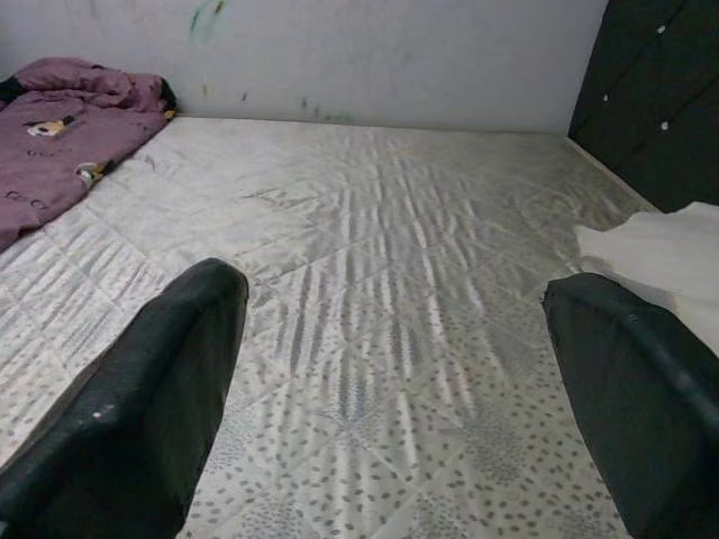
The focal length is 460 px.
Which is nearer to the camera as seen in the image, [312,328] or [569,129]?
[312,328]

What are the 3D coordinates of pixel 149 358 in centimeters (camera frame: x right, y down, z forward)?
(-2.9, 1.3, 6.3)

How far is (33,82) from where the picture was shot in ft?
4.331

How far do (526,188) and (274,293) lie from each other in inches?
27.99

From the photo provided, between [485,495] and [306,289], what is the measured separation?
0.394 metres

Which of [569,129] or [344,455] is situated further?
[569,129]

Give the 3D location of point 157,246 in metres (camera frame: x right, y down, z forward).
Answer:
(-0.359, -0.032, 0.814)

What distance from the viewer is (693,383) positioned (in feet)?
0.204

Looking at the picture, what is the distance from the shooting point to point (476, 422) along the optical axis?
0.538 metres

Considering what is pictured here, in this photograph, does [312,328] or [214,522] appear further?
[312,328]

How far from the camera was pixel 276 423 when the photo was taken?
52.2 cm

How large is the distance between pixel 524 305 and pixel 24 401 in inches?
27.14

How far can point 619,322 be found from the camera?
76 mm

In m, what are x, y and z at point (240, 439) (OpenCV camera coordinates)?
(-0.130, 0.193, 0.503)

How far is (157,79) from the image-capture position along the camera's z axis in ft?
4.321

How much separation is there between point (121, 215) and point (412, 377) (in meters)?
0.670

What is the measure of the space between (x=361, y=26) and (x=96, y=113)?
31.22 inches

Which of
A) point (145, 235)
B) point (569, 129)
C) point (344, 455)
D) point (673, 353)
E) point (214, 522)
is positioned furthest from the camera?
point (569, 129)

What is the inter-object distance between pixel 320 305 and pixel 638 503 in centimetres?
63.5

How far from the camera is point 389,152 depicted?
126.1cm

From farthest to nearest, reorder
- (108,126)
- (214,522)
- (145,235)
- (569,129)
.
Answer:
(569,129) → (108,126) → (145,235) → (214,522)

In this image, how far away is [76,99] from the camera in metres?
1.330

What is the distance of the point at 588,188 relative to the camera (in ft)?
3.720
